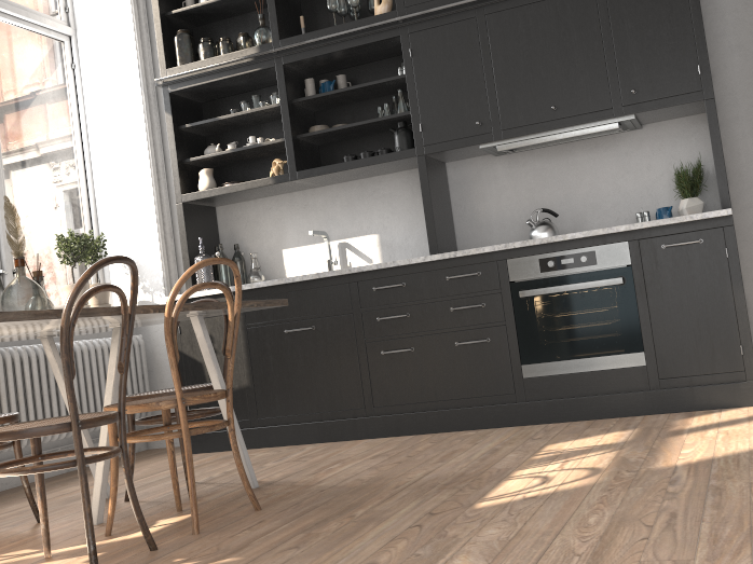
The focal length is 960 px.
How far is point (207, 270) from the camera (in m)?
5.878
